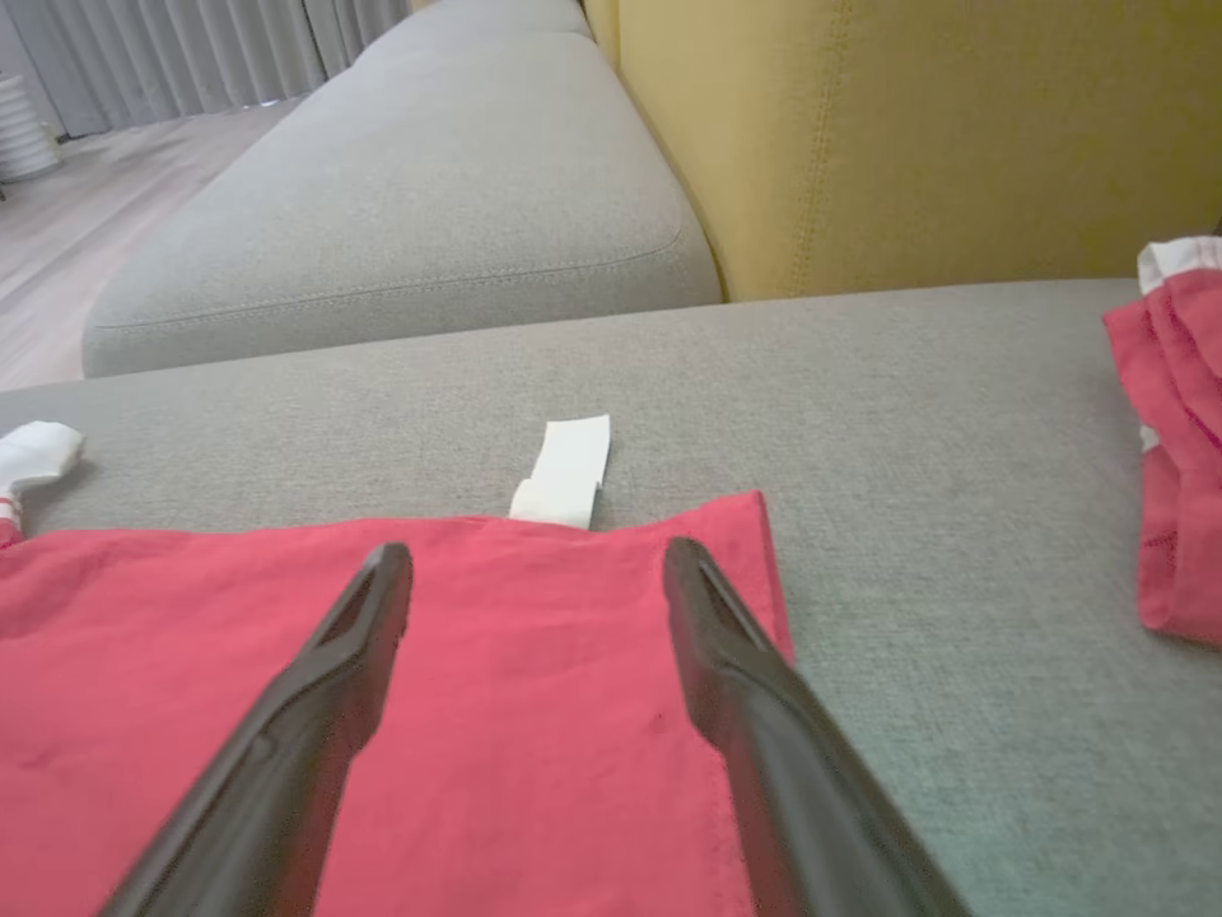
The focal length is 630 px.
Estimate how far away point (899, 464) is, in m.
0.210
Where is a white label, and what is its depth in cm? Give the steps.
Position in the image: (567, 470)
Edge pixels: (536, 460), (602, 478)
Size in pixels = √((602 - 536)² + (478 - 460)²) = 68 px
Actual size ≈ 2.6 cm
Distance from the camera = focal length · actual size / size in pixels = 630 · 2.6 / 68 = 24.1 cm
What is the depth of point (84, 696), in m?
0.178
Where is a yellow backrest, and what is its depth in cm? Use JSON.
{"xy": [920, 126], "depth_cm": 35.7}
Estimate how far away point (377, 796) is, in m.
0.145
